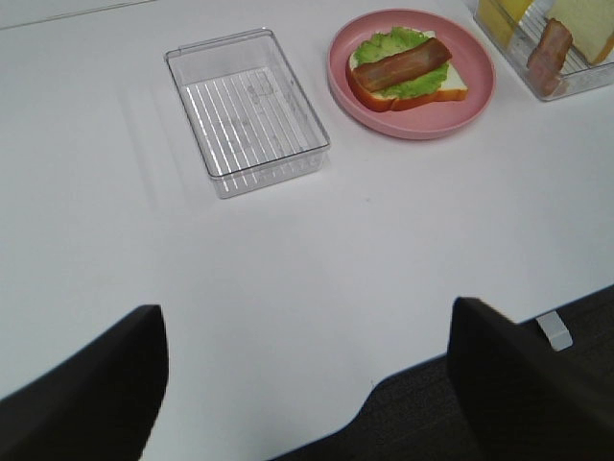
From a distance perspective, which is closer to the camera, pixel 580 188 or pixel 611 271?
pixel 611 271

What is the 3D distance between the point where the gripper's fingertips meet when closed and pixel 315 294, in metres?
0.34

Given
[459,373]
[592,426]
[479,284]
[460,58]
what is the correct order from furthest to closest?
[460,58] > [479,284] > [459,373] > [592,426]

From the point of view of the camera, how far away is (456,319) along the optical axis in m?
0.12

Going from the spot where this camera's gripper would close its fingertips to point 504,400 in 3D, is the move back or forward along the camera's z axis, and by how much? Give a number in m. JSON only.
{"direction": "back", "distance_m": 0.027}

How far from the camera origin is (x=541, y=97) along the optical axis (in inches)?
24.05

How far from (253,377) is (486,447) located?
0.34 metres

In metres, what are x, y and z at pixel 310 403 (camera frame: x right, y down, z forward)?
(0.004, 0.167, 0.409)

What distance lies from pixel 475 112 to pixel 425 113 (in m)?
0.06

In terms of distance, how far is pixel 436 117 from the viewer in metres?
0.58

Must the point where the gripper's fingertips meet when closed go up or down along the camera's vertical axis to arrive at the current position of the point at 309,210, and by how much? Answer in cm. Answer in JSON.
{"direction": "up", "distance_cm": 3.1}

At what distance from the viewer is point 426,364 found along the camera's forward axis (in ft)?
1.44

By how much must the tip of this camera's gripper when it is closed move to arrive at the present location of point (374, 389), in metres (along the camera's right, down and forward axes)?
(0.062, 0.128, 0.304)

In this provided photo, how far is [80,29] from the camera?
625mm

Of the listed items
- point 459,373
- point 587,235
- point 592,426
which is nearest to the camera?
point 592,426

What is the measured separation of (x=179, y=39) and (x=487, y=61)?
396mm

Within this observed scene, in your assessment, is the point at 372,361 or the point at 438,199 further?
the point at 438,199

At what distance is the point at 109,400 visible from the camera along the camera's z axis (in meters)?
0.09

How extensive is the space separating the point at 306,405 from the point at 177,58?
0.40m

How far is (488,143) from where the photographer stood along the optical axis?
1.875 feet

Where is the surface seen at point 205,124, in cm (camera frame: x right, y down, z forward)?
(-11.8, -10.1, 56.0)

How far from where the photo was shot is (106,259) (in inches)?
18.37

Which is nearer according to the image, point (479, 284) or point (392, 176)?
point (479, 284)

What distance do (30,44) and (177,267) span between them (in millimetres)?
374

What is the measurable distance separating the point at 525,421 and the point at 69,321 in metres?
0.43

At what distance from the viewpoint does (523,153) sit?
567 mm

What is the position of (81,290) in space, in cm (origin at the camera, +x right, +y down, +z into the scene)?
(-21.1, 7.6, 44.9)
